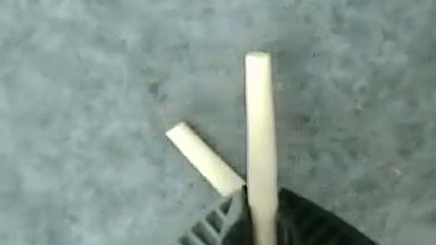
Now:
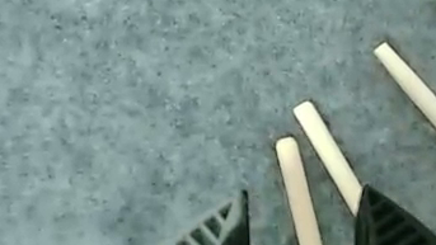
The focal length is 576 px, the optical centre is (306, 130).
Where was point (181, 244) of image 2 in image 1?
on the gripper
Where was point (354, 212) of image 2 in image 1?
out of view
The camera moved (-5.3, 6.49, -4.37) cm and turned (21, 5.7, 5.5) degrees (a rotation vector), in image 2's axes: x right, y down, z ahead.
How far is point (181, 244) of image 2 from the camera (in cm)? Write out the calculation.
In image 1: it moves with the camera, so can't triangulate
Depth by eye: about 11.0 cm
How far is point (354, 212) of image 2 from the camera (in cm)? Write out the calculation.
In image 1: out of view, so can't triangulate
Depth by eye: about 15.4 cm
